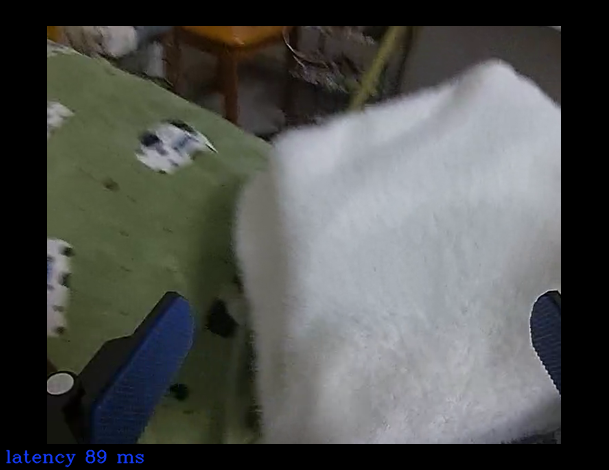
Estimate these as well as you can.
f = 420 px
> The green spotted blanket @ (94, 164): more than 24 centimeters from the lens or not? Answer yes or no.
Yes.
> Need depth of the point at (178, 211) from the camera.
42.3 centimeters.
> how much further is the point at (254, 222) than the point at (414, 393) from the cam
11.1 centimeters.
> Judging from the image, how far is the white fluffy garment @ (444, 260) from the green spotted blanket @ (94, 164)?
41.4 centimeters.
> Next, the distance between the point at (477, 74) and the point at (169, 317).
32.2 centimeters.
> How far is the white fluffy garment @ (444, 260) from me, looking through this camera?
19.5 centimeters.
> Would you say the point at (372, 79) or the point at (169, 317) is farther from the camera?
The point at (372, 79).
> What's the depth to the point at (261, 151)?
53.1 centimeters.
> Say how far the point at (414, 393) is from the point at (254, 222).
15.5 centimeters.
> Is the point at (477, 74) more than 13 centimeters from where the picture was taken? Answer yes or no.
Yes.
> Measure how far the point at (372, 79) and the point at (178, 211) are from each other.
92.9 centimeters.
